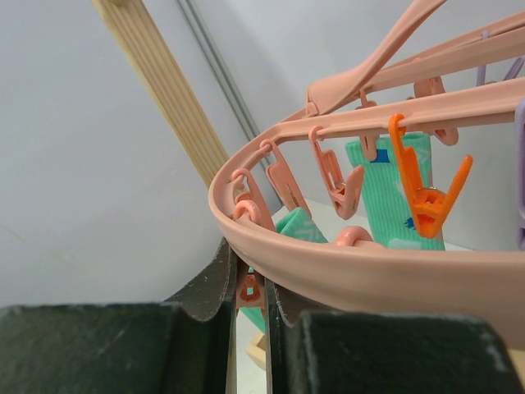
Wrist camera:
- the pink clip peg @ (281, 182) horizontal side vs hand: right
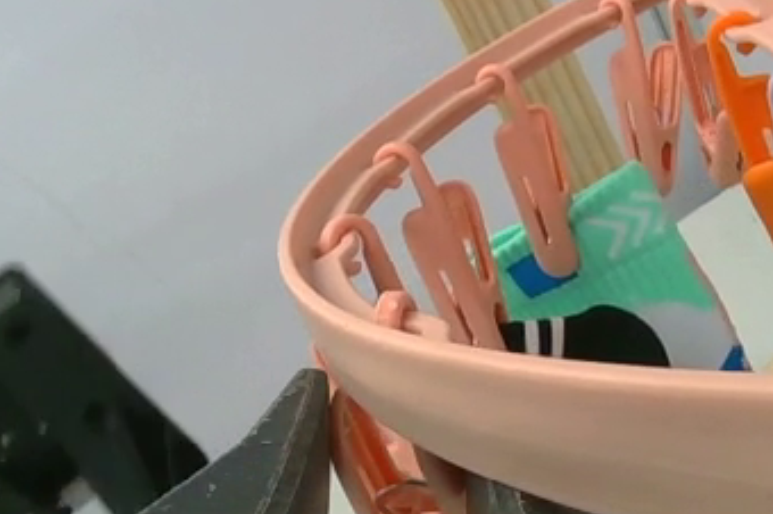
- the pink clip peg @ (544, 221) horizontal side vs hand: right
